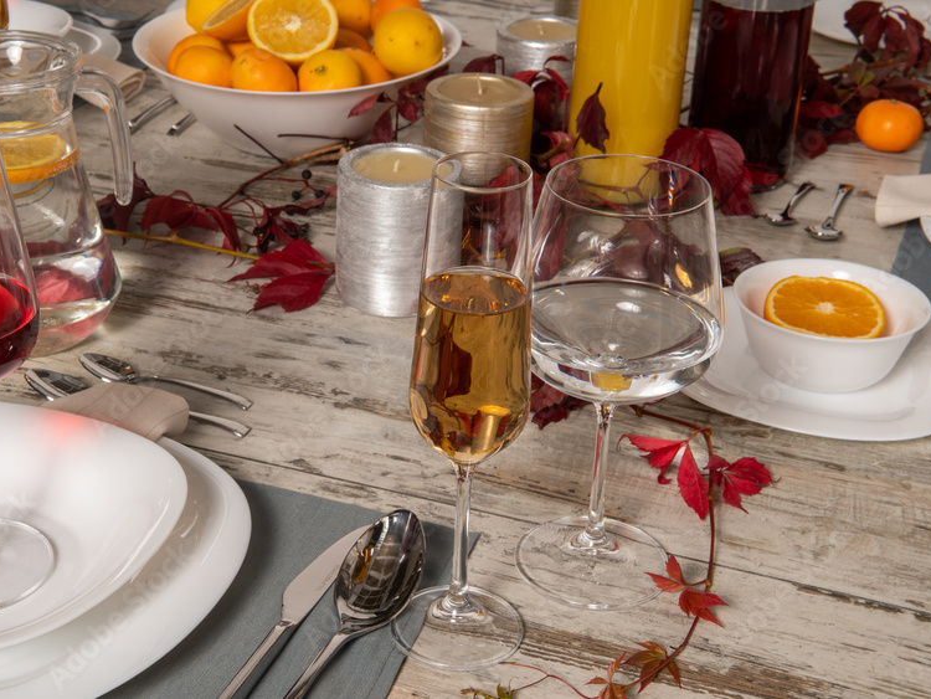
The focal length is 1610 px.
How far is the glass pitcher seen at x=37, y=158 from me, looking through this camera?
Around 91.5 cm
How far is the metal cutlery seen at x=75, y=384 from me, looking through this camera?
Around 91.1 cm
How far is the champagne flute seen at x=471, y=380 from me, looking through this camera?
Around 71.2 cm
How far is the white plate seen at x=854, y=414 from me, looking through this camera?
Around 90.0 cm
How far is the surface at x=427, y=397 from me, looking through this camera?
Around 72.2 cm
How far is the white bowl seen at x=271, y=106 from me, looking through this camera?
Around 114.4 cm
